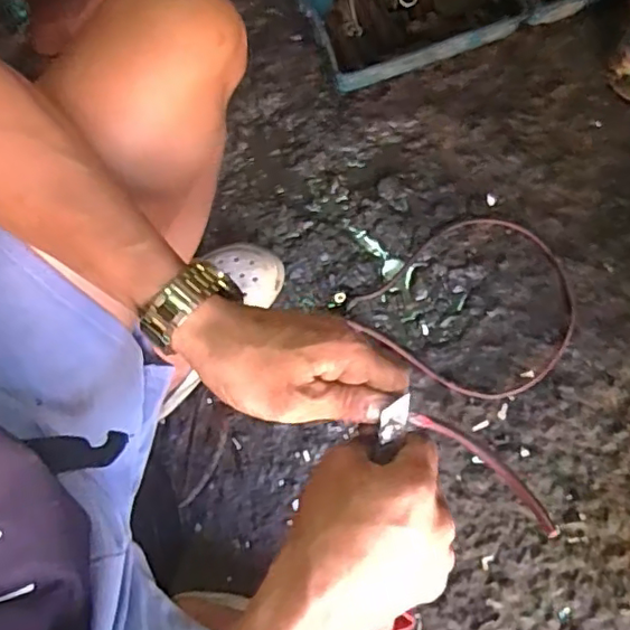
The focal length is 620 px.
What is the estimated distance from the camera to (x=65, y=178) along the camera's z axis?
35.1cm

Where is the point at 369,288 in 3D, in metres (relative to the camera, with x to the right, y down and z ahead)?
(0.073, -0.040, 0.829)

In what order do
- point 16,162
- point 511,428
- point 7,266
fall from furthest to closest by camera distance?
point 511,428, point 7,266, point 16,162

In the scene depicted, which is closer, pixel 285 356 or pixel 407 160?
pixel 285 356

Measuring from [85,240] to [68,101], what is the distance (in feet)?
0.342

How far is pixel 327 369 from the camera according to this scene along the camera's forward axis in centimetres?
35.7

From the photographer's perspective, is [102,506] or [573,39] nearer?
[102,506]

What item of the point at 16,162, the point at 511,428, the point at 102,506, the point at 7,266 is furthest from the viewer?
the point at 511,428

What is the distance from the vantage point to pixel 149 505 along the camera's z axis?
79.2 centimetres

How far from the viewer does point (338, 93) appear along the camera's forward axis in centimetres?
85.7

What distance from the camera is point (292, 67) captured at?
34.81 inches

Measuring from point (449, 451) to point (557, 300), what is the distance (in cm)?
23.8

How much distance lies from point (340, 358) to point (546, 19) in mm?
735

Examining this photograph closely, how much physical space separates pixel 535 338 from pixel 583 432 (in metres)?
0.122

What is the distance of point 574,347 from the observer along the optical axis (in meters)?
0.799

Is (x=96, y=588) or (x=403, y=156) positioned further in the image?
(x=403, y=156)

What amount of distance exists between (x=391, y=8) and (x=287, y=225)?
355mm

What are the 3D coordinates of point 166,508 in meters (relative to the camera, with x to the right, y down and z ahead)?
(-0.176, 0.222, 0.791)

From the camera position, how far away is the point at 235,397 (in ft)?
1.160

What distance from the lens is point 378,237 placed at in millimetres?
838

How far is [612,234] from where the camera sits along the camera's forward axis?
32.38 inches

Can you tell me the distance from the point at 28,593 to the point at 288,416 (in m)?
0.172

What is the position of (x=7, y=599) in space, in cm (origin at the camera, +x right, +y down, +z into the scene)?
(-16.3, 14.7, 36.3)
